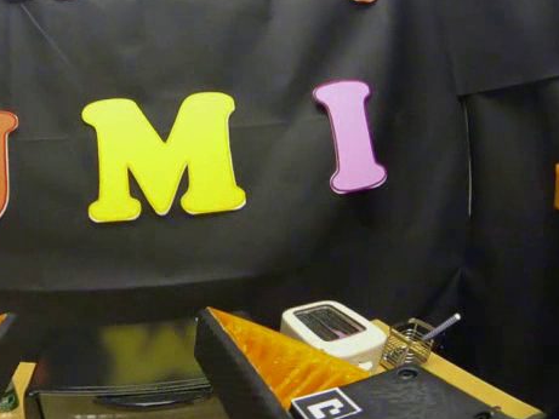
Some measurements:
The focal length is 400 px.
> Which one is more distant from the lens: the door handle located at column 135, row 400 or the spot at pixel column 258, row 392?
the door handle located at column 135, row 400
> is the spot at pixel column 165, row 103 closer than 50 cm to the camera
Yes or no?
no
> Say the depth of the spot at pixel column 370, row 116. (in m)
around 0.915 m
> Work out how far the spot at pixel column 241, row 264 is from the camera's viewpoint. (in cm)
around 83.4 cm
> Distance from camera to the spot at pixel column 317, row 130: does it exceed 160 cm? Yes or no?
no
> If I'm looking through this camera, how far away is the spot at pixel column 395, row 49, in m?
around 0.920 m
